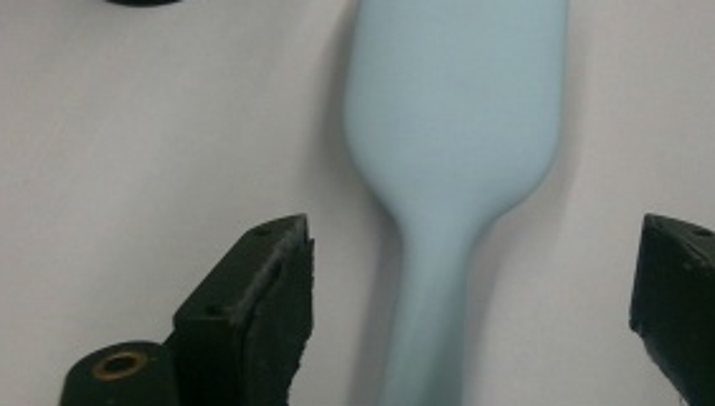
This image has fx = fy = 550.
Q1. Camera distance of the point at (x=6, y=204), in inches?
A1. The point at (x=6, y=204) sits about 8.5in away.

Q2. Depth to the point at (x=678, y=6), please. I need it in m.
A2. It's roughly 0.220m from the lens.

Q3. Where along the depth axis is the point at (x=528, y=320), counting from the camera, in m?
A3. Maybe 0.181m.

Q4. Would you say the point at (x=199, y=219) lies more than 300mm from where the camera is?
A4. no

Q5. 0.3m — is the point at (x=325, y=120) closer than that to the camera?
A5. yes

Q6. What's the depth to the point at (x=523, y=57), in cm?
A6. Roughly 17.4cm from the viewpoint.

